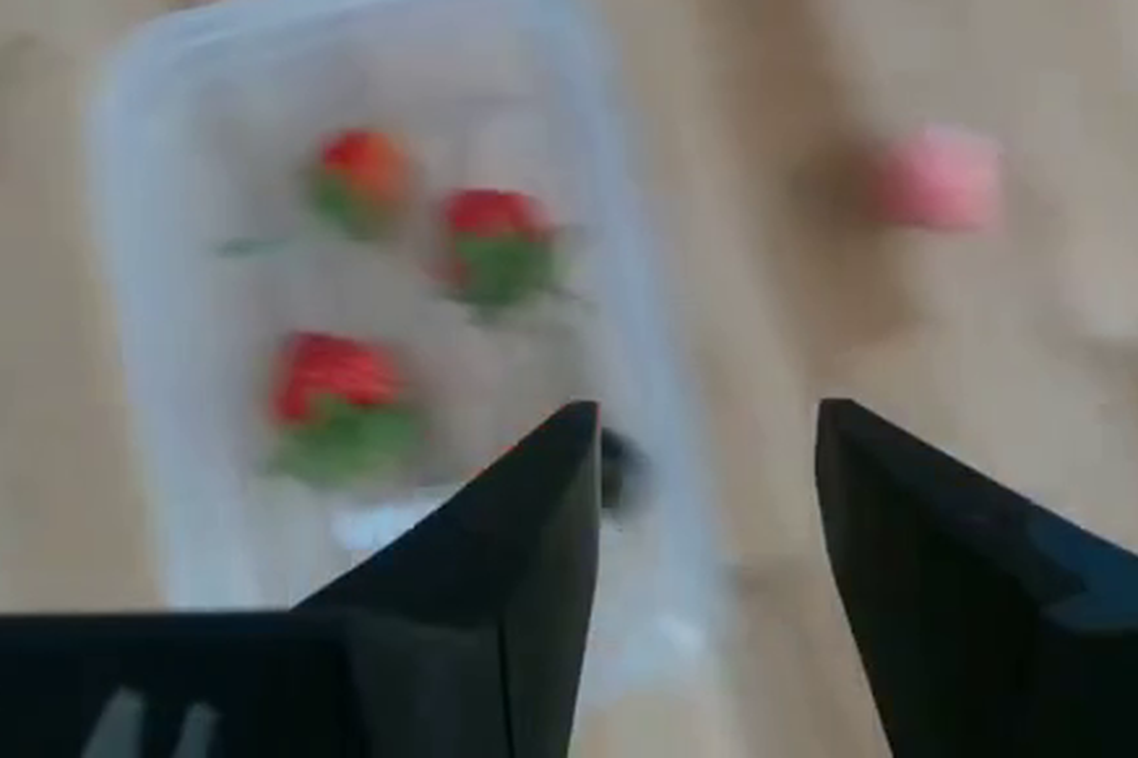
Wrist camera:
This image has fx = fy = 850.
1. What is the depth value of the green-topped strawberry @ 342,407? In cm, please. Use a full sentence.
The z-distance from the camera to the green-topped strawberry @ 342,407 is 22 centimeters.
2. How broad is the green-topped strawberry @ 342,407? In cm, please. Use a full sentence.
The estimated width of the green-topped strawberry @ 342,407 is 4 centimeters.
